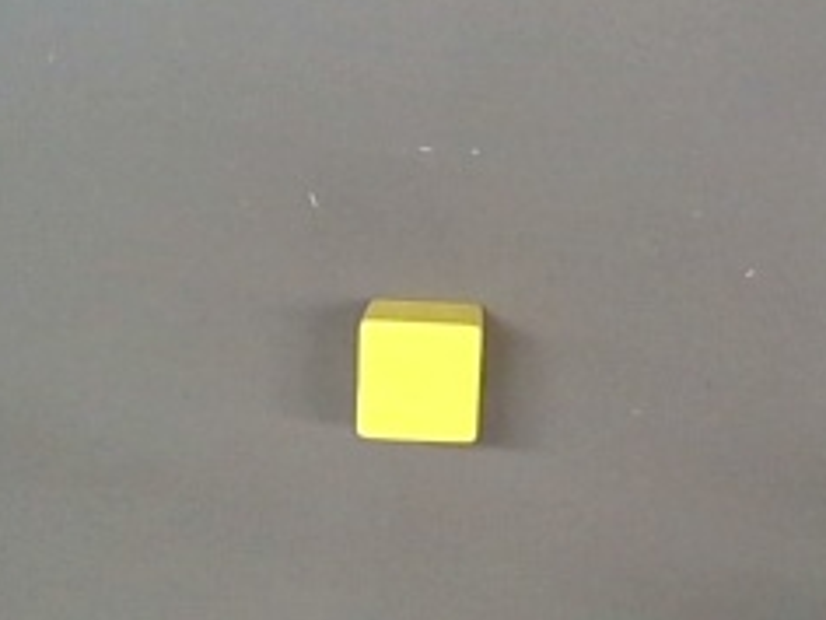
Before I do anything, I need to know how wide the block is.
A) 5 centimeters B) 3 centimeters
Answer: A) 5 centimeters
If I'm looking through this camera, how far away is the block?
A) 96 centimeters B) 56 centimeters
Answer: B) 56 centimeters
